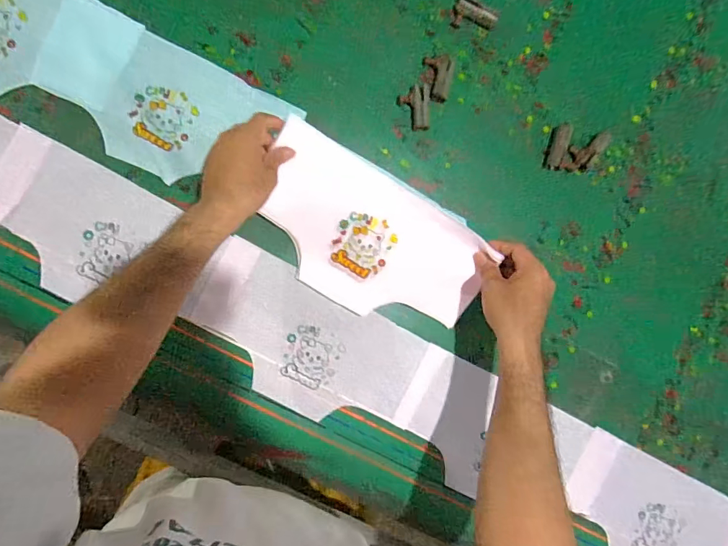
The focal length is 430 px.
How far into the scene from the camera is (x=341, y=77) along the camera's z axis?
0.572 metres

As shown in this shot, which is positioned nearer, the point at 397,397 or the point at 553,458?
the point at 553,458

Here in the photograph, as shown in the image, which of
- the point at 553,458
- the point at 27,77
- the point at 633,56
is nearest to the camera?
the point at 553,458

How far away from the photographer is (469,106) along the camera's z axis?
591mm

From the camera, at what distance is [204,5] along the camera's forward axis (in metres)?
0.551

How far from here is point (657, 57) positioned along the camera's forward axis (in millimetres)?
635

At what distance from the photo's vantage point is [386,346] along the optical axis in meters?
0.587

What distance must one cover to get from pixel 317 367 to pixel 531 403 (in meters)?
0.265

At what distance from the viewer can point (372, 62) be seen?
58.0 cm

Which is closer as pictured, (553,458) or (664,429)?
(553,458)

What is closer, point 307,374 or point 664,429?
point 307,374

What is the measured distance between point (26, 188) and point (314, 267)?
36.7 centimetres

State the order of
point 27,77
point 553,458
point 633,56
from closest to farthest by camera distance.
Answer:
1. point 553,458
2. point 27,77
3. point 633,56

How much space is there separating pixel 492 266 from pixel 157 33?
516mm

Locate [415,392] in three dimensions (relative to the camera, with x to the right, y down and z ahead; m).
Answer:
(0.069, 0.165, 0.592)

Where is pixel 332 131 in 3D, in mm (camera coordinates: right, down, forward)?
(-43, -189, 578)

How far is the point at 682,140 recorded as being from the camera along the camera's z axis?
0.629 m

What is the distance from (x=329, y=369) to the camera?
1.891 ft

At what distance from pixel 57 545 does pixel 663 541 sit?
781 millimetres

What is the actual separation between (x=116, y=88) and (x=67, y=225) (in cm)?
18.1

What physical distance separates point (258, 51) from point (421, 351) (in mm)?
451

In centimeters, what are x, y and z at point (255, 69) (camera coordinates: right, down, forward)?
(-14.1, -26.3, 55.3)

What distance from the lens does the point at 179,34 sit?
54.0cm
